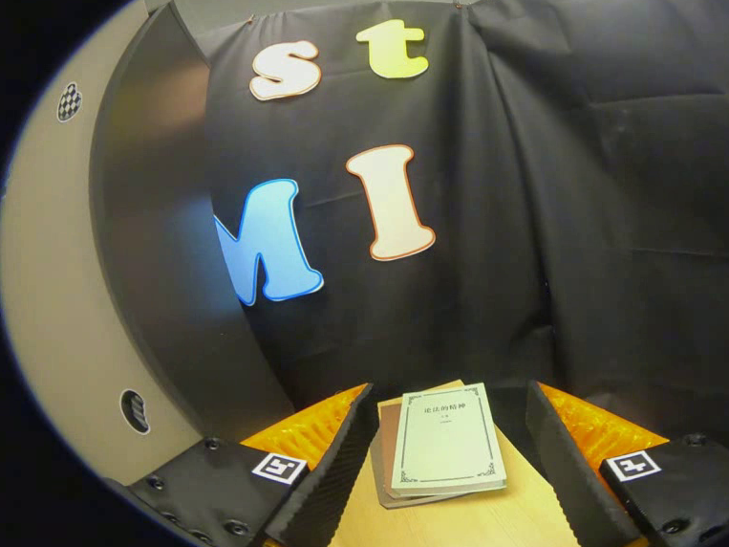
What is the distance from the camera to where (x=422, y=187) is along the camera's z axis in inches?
29.05

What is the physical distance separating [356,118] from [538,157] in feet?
1.58

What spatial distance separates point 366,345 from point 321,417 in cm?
68.4

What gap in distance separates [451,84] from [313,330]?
852 millimetres

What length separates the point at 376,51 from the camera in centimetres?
67.9

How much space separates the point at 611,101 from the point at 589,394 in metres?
0.91

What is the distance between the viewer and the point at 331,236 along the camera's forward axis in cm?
73.1

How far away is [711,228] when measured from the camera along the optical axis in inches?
10.57

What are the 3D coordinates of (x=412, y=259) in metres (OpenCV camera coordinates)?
(0.121, -0.040, 0.768)

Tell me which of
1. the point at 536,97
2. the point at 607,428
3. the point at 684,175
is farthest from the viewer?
the point at 536,97

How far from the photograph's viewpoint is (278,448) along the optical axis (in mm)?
93

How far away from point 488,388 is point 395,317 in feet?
1.39

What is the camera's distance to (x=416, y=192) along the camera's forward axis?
737 mm

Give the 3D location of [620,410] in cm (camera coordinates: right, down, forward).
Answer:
(68.0, 47.0, 55.1)

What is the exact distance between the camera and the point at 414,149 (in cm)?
71.7

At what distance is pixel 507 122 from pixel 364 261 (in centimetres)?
57.0

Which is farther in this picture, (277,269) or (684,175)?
(277,269)

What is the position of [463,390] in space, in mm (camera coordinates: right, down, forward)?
(174, 254, 513)

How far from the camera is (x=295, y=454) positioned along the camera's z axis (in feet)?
0.30

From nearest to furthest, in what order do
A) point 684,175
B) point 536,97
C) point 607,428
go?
point 607,428
point 684,175
point 536,97

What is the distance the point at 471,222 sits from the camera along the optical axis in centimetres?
74.1

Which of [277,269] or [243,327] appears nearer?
[243,327]

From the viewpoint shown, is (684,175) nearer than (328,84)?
Yes
